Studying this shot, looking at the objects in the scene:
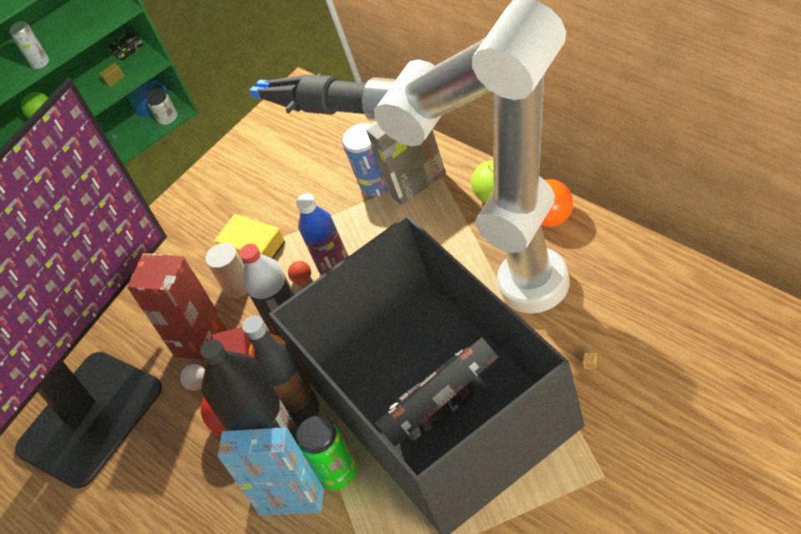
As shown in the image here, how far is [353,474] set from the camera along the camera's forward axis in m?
1.81

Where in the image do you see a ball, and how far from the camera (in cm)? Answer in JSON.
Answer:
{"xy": [192, 377], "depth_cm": 196.8}

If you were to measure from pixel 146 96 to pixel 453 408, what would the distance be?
223.9 centimetres

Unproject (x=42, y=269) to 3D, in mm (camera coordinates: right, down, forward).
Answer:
(-527, 4, 1826)

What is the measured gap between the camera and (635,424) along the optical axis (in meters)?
1.77

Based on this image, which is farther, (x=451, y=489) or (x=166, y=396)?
(x=166, y=396)

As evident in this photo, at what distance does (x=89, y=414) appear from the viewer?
2.01 meters

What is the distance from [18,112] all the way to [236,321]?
1.87 meters

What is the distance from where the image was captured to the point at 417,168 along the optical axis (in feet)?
6.92

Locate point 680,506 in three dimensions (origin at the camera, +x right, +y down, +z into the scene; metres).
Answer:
(0.379, 0.325, 1.675)

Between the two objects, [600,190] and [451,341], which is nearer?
[451,341]

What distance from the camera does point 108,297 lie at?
1.96 m

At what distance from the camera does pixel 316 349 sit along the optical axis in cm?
193.9

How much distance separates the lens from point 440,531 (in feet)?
5.65

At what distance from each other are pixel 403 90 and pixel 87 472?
77.8 centimetres

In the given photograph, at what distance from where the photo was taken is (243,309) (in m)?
2.08

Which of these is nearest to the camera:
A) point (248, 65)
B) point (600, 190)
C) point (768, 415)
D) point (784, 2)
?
point (784, 2)

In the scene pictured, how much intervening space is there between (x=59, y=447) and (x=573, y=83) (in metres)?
1.03

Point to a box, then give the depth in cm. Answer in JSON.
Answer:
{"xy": [271, 471], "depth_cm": 171.3}
